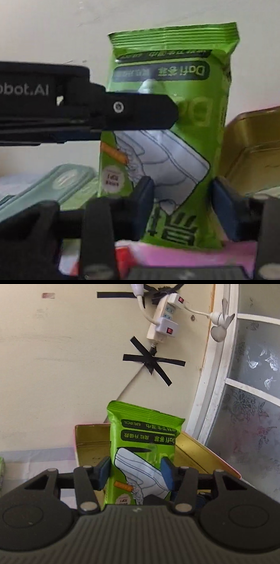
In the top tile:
Query: Which one is deeper in the image, the spot at pixel (x=253, y=204) or the spot at pixel (x=200, y=6)?
Result: The spot at pixel (x=200, y=6)
Query: Is the distance from the camera to the spot at pixel (x=277, y=133) smaller than the distance from the camera to the spot at pixel (x=215, y=80)?
Result: No
Query: How far is the spot at pixel (x=33, y=10) from where the picture was taken?
Result: 22.2 inches
Query: Estimate the distance from the camera to the spot at pixel (x=247, y=176).
Result: 14.9 inches
Query: Range to the spot at pixel (x=278, y=17)?
Result: 14.7 inches
